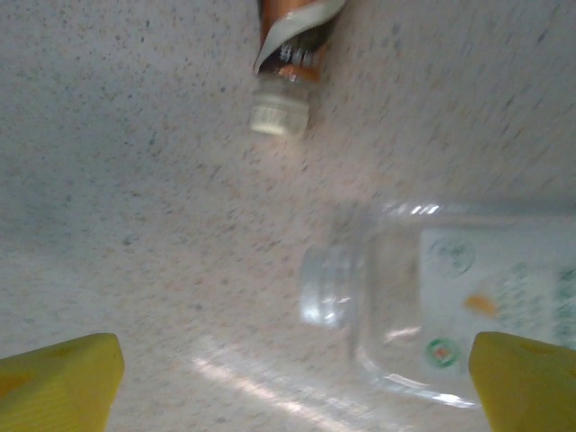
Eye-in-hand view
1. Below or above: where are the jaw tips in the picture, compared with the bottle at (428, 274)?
In the picture, the jaw tips are below the bottle at (428, 274).
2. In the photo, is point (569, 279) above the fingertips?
Yes.
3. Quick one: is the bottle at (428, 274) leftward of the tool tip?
No.
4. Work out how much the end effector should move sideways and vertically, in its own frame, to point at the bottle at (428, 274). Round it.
Move the gripper 0.07 metres right and 0.04 metres down.
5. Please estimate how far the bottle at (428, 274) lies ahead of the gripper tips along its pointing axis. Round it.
0.09 metres along the approach axis.
